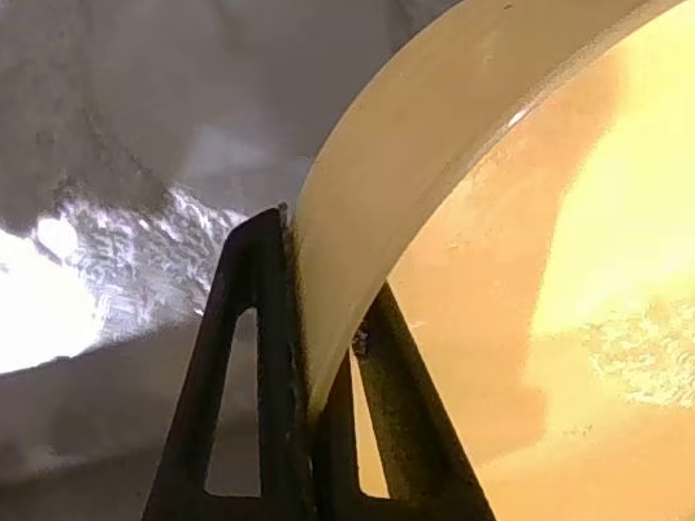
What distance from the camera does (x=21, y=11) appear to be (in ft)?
1.29

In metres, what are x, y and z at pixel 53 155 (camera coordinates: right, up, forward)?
(-0.144, 0.052, 0.399)

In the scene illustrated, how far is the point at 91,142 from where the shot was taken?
0.41 m

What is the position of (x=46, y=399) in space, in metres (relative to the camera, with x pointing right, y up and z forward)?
(-0.148, -0.068, 0.396)

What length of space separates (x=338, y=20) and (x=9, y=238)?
202mm

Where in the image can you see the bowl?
[669,295]

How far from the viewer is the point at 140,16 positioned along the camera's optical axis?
413 mm

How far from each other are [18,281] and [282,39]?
18.1 centimetres

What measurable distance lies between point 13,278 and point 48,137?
72 millimetres

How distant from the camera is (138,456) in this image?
39.8 cm

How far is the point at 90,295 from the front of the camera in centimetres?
40.5

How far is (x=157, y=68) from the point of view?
16.36 inches

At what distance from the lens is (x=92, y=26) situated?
405 mm

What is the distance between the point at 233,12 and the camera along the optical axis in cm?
42.8
